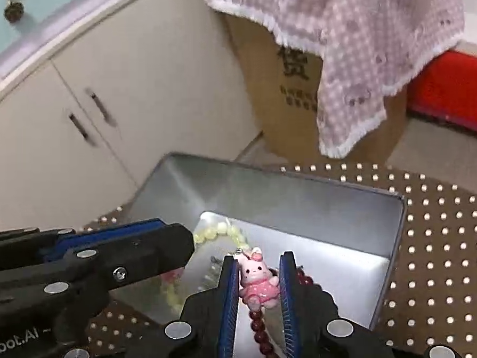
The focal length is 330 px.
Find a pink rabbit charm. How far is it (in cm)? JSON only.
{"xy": [260, 287], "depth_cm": 12.5}
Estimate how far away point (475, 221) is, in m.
0.185
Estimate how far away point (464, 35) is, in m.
0.855
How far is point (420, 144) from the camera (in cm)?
112.5
